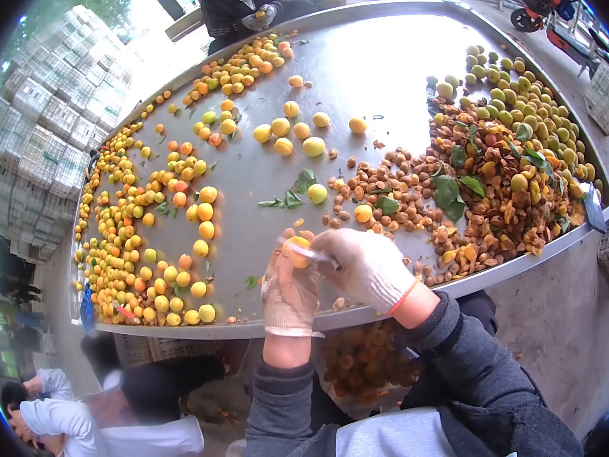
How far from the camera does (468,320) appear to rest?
9.36 inches

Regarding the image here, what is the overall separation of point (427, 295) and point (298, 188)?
1.090 feet

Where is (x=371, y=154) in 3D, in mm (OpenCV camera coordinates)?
(141, -158, 468)

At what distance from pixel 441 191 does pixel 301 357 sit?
1.214 feet

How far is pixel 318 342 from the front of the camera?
54.0cm

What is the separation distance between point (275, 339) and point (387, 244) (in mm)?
181

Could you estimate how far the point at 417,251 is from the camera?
381 mm

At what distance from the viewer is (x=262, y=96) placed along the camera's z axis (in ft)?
2.004

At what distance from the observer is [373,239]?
0.889 ft

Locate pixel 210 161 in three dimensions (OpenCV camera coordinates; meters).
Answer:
(-0.261, -0.186, 0.593)

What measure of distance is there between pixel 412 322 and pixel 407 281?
49 mm

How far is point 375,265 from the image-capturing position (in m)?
0.247

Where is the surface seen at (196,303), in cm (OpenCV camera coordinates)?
(-25.1, 17.3, 48.2)

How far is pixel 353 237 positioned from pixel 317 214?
8.42 inches

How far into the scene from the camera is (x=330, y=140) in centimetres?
50.1

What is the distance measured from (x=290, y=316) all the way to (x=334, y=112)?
0.476m

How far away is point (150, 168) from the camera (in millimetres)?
720

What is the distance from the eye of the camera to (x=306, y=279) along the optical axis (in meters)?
0.320
